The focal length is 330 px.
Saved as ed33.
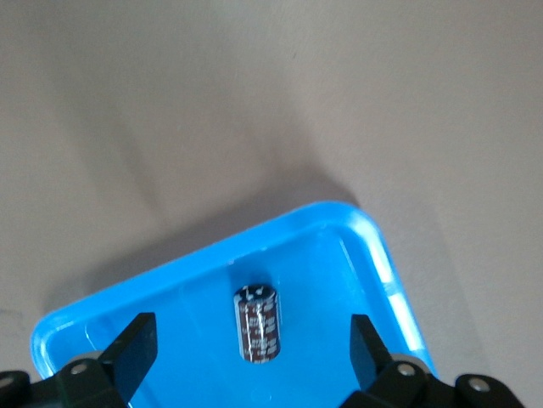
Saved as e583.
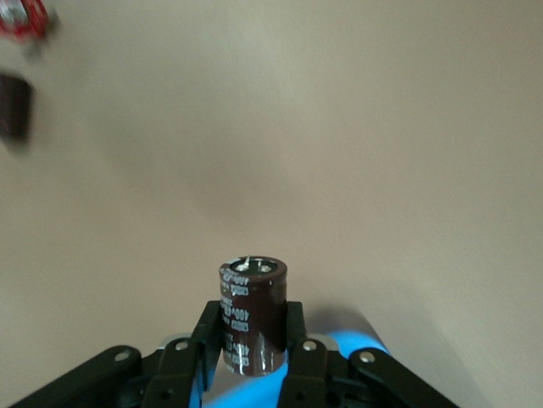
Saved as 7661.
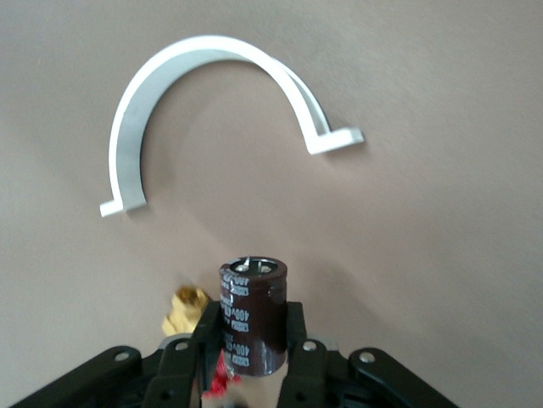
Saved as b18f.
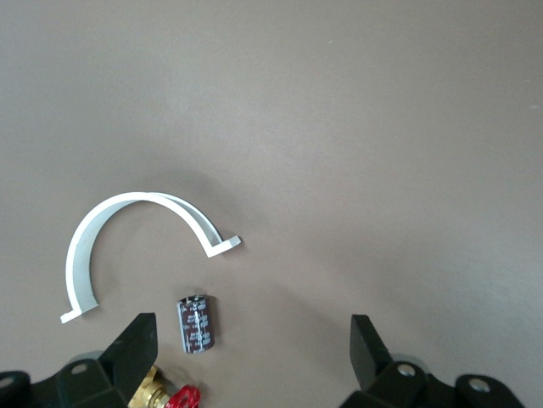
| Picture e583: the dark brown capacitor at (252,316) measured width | 2.7 centimeters |
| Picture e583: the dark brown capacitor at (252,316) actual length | 5.0 centimeters |
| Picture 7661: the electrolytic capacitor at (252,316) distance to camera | 13.3 centimeters |
